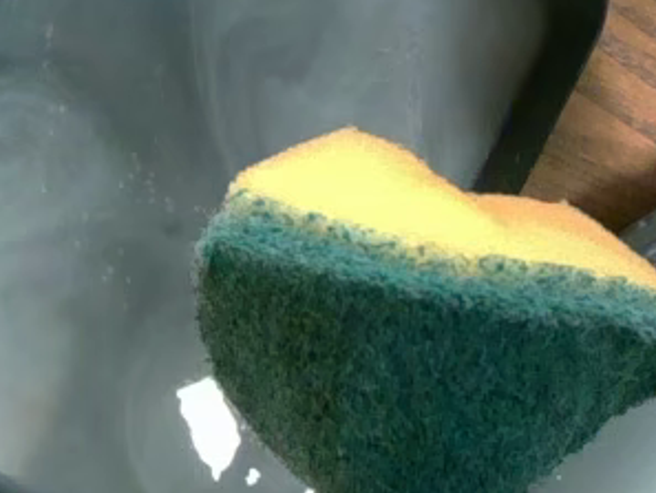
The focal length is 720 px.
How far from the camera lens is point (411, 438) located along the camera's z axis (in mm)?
65

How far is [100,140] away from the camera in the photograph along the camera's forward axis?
0.252 meters

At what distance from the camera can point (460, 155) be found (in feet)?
0.790

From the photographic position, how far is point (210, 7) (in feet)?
0.798

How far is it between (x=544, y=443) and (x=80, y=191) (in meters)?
0.218

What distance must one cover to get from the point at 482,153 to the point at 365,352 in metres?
0.188

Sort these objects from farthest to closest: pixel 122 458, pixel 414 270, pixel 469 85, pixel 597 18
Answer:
pixel 122 458 → pixel 469 85 → pixel 597 18 → pixel 414 270

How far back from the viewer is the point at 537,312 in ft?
0.193

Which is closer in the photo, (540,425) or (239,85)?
(540,425)

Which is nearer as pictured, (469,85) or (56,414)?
(469,85)

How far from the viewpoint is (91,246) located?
257 mm

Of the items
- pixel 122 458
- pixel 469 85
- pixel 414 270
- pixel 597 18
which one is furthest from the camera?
pixel 122 458

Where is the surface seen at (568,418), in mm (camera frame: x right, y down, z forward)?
(23, 16, 65)

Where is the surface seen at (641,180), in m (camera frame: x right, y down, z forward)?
(0.108, -0.023, 0.237)

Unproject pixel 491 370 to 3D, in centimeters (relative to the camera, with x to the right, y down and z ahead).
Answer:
(1.4, 1.1, 6.1)

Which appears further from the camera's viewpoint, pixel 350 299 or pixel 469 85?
pixel 469 85

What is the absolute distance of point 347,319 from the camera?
0.062 m

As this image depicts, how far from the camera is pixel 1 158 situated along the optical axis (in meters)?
0.255

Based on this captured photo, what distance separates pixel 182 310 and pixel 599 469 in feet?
0.522

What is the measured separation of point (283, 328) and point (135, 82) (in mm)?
202

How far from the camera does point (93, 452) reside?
26.6 cm

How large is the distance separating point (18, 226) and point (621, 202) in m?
0.207

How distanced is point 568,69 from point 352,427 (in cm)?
17.4
